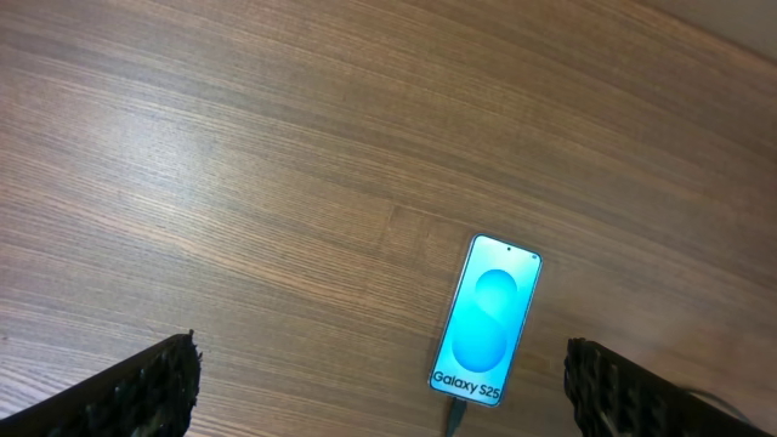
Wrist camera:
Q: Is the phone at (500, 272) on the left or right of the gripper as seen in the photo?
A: Right
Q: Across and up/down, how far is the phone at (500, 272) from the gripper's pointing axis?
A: Right: 4.1 in, down: 5.2 in
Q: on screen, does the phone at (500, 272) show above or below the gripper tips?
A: Above
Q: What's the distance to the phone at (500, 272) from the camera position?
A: Around 14.3 in
